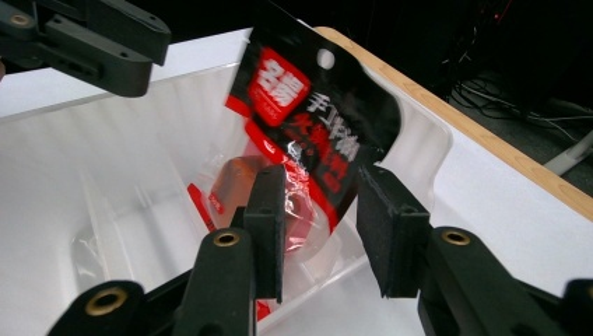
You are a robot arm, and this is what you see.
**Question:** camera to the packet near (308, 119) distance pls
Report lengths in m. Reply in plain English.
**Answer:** Along the camera's viewing axis, the packet near (308, 119) is 0.153 m out.

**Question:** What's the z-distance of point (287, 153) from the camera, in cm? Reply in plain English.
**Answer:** From the viewpoint of this photo, point (287, 153) is 16.1 cm away.

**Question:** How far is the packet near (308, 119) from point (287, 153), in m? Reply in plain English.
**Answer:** As the crow flies, the packet near (308, 119) to point (287, 153) is 0.021 m.

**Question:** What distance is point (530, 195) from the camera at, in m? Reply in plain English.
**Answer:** Point (530, 195) appears at a camera distance of 0.277 m.

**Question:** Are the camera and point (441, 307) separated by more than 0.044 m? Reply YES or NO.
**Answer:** YES

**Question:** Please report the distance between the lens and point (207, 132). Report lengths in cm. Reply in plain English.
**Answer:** The camera is separated from point (207, 132) by 22.8 cm.

